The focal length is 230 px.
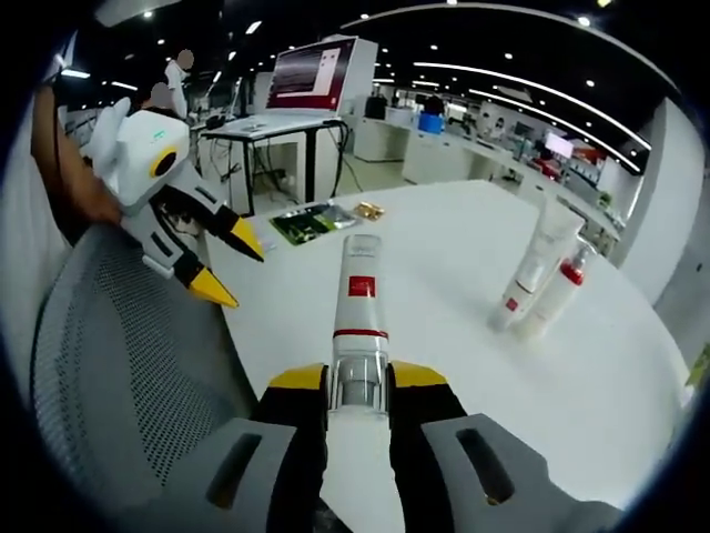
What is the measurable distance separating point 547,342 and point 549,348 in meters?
0.01

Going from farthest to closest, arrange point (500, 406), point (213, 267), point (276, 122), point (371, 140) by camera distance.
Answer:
1. point (371, 140)
2. point (276, 122)
3. point (213, 267)
4. point (500, 406)

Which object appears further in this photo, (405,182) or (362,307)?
(405,182)

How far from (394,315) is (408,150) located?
2970mm

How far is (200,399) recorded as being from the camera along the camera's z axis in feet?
0.49

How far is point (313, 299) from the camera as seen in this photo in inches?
11.69

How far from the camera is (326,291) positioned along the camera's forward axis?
0.31m

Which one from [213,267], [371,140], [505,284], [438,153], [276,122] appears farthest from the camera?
[371,140]

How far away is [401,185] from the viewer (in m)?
2.82

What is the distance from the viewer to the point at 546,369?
22.9 cm

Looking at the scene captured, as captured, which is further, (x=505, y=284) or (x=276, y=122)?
(x=276, y=122)

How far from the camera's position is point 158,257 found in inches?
5.53

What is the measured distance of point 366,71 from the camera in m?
3.31

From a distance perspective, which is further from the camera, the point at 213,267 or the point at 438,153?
the point at 438,153

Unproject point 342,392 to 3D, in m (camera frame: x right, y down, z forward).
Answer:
(-0.007, 0.059, 0.094)

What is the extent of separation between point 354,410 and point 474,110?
6361mm

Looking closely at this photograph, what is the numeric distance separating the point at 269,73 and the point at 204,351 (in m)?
5.52

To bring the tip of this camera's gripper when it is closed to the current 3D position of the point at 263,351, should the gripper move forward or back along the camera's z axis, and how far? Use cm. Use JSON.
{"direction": "forward", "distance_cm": 10.0}

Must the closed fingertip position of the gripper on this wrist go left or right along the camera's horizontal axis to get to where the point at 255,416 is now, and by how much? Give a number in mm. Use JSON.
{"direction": "left", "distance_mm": 47}

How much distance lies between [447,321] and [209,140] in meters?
1.74

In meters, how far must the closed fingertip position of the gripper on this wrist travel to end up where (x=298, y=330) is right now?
0.15

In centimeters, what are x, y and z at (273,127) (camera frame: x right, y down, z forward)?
(-16.9, -27.4, 39.7)

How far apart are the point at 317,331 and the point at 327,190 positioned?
6.728 ft

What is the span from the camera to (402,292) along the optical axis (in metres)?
0.33

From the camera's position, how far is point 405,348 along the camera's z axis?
0.26m

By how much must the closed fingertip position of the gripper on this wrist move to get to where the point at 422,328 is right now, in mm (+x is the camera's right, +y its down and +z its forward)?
(70, 27, 152)

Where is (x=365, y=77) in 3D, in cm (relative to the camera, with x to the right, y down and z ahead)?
(15.8, -344.2, 336.4)
